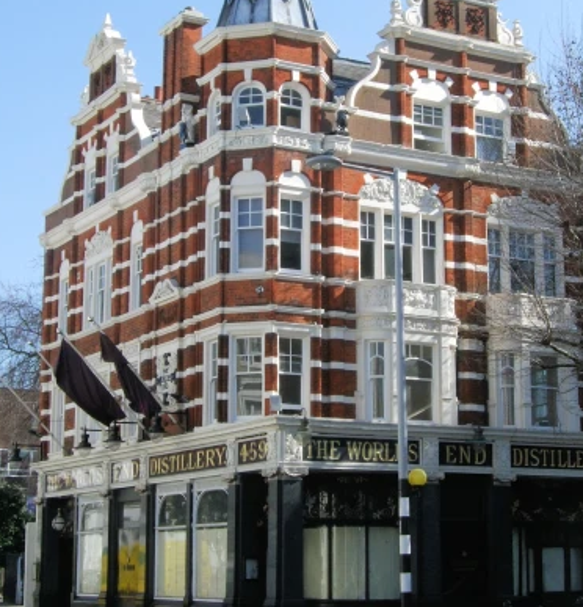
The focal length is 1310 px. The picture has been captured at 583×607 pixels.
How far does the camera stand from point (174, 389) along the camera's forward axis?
33.4 metres

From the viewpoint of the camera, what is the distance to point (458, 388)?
32692 mm

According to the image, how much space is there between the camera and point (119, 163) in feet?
126

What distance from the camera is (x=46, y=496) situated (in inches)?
1632

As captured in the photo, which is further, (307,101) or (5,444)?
(5,444)

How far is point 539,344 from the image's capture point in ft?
92.9

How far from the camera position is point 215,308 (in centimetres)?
3149

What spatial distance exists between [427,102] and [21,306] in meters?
30.6

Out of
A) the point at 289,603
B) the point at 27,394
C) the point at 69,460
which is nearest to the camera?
the point at 289,603

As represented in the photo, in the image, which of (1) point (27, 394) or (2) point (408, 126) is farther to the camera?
(1) point (27, 394)

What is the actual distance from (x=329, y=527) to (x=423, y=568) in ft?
7.84

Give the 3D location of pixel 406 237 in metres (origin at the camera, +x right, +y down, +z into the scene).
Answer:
(2.90, -1.66, 32.92)

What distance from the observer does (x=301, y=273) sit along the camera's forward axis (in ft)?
102

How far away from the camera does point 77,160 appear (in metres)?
41.9

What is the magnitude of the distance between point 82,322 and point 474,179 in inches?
531

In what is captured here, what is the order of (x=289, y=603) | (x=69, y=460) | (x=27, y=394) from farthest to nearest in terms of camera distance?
(x=27, y=394) > (x=69, y=460) > (x=289, y=603)

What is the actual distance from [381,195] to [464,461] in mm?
6838

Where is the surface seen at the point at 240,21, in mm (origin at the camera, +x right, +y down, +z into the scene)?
(-1320, -7280, 33672)

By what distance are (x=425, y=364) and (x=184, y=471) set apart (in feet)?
21.4

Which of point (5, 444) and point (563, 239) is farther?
point (5, 444)

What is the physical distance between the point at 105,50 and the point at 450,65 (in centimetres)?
1166

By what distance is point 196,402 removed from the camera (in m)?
32.6

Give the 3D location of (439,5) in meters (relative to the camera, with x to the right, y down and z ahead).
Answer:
(3.90, -7.85, 34.14)
